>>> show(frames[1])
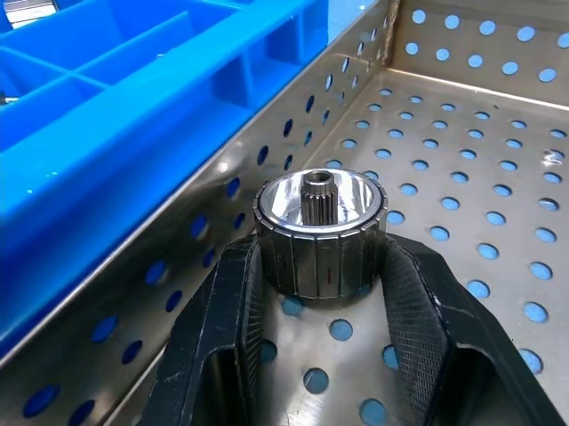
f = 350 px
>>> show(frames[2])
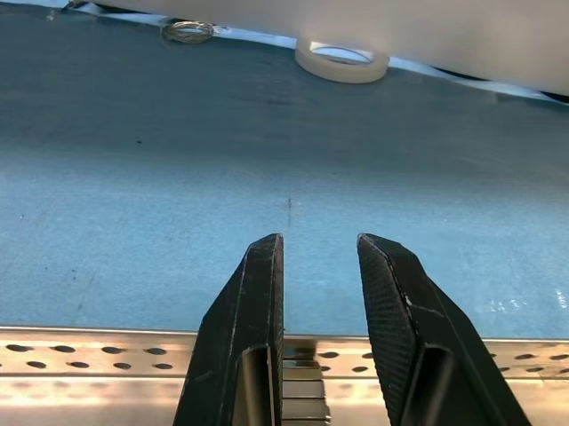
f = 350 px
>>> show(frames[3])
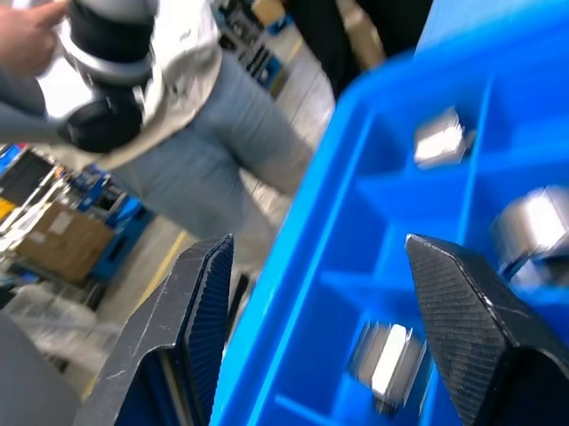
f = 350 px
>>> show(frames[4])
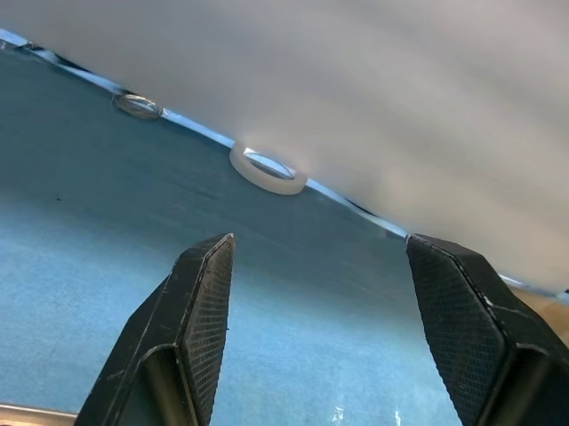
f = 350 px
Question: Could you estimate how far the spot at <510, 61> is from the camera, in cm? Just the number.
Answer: 35.1

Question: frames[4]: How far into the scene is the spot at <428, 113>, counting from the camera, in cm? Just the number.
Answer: 38.4

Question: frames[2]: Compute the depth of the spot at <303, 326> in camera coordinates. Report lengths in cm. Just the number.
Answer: 15.0

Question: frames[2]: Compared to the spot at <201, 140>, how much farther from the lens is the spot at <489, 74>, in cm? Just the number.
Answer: 12.0

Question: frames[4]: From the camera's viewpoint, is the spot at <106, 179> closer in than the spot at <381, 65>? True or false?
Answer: true

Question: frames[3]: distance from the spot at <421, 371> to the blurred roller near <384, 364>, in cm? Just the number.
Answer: 1.5

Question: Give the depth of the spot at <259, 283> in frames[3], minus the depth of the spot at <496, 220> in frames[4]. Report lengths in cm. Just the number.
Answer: -30.6

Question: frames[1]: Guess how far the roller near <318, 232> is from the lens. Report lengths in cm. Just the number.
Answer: 8.4

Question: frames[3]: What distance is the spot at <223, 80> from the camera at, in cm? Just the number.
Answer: 67.4

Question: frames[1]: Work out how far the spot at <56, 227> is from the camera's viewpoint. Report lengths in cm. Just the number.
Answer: 6.7

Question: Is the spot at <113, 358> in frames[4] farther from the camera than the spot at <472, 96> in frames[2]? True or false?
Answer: false

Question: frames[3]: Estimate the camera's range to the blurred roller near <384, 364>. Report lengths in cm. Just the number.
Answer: 12.4

